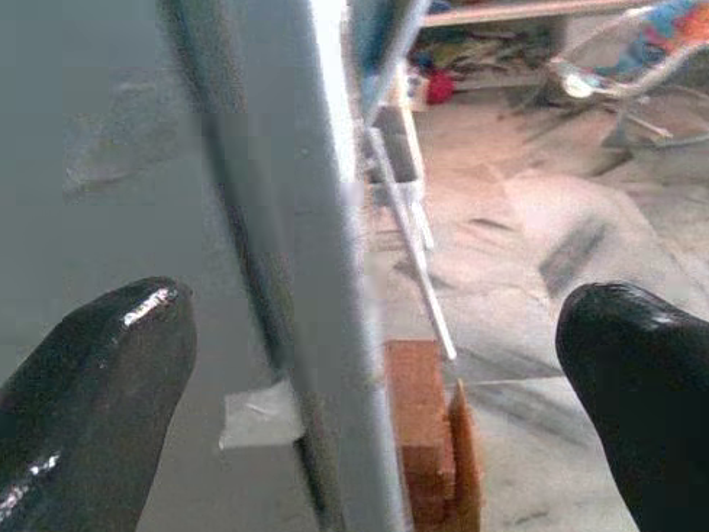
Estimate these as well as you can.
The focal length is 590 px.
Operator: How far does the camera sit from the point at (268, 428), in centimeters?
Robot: approximately 24.5 centimeters
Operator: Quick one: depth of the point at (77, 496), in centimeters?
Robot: approximately 6.1 centimeters
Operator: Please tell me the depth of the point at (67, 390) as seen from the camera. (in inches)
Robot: approximately 2.5 inches
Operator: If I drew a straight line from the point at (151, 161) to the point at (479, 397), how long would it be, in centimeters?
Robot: approximately 96.8 centimeters
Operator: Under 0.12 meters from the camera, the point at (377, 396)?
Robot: no
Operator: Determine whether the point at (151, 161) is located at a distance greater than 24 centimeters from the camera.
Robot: no
